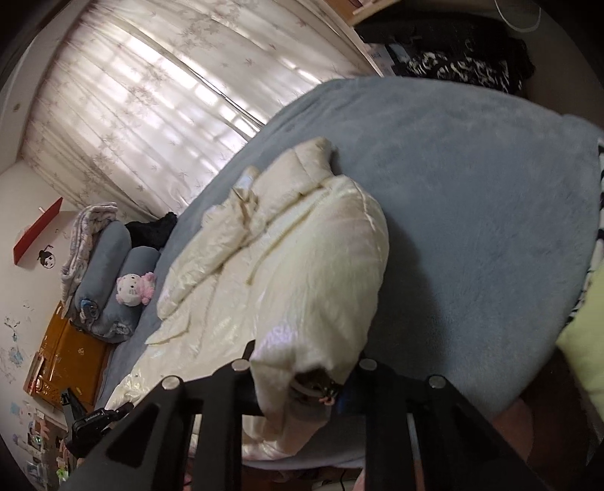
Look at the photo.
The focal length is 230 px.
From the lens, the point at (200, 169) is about 145.9 centimetres away.
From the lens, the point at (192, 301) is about 42.6 centimetres away.
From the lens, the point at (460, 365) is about 11.3 centimetres away.
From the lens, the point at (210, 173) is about 149.1 centimetres away.
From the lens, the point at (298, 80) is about 118.8 centimetres away.
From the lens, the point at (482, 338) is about 11.3 centimetres away.
